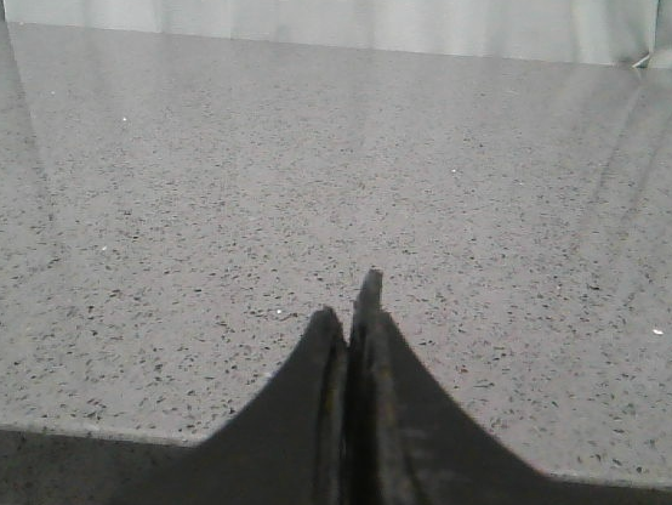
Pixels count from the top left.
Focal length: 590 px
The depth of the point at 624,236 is 327 millimeters.
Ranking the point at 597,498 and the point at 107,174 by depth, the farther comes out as the point at 107,174.
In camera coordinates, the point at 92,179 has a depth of 365 millimeters.
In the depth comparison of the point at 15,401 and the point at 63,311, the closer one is the point at 15,401.
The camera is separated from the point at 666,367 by 232 millimeters.
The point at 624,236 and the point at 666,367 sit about 113 millimeters from each other.
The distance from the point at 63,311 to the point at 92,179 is 138 millimeters.
